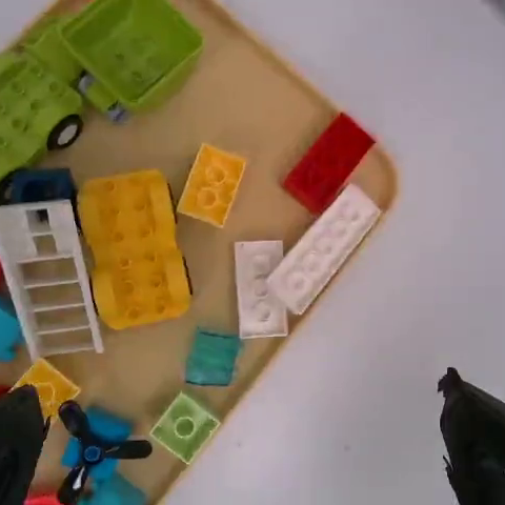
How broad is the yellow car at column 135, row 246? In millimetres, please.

53 mm.

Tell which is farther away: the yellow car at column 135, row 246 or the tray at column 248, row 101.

The tray.

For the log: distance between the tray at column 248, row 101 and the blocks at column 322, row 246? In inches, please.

4.6 in.

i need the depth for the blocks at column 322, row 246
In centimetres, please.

27.9 cm.

